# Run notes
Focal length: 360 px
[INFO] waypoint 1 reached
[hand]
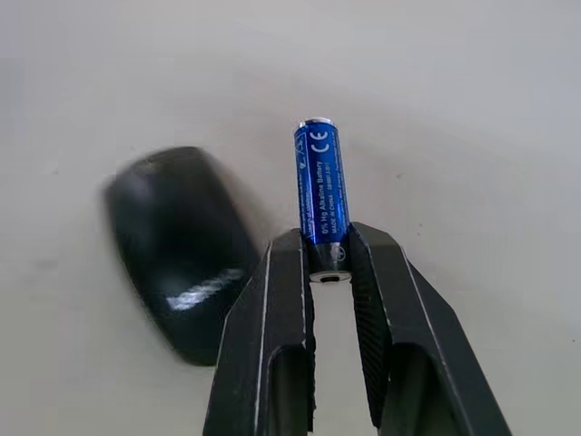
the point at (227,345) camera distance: 6.1 centimeters
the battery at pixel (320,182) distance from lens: 10.1 centimeters
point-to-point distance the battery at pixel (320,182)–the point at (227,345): 5.5 centimeters
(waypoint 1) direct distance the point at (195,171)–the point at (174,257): 4.1 centimeters
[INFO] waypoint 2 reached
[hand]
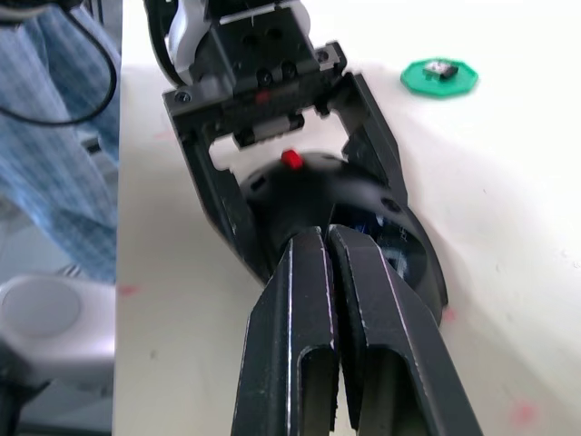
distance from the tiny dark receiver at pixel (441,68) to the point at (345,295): 20.9 centimeters
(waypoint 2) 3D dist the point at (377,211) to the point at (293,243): 5.1 centimeters
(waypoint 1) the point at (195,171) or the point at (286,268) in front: the point at (286,268)
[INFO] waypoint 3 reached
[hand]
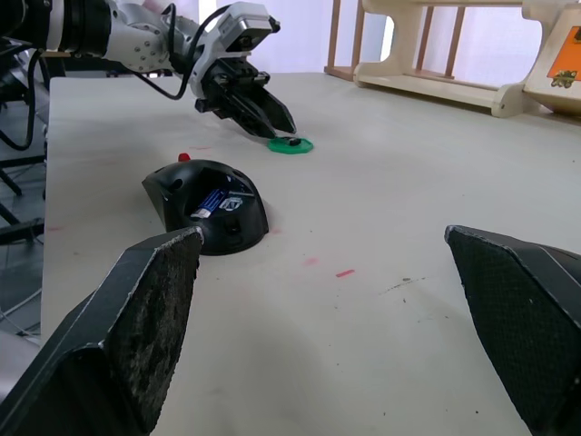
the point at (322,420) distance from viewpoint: 11.2 centimeters
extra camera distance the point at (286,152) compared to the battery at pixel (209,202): 13.7 centimeters
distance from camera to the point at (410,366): 13.3 centimeters
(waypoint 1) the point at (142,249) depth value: 14.5 centimeters
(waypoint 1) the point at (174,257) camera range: 14.2 centimeters
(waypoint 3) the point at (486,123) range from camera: 55.0 centimeters
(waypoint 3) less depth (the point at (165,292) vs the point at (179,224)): the point at (165,292)
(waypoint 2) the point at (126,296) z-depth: 14.6 centimeters
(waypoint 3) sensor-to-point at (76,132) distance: 36.8 centimeters
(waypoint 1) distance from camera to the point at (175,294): 13.6 centimeters
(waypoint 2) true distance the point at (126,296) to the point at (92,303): 22.6 centimeters
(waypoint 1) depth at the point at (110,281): 15.1 centimeters
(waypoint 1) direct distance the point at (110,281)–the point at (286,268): 10.9 centimeters
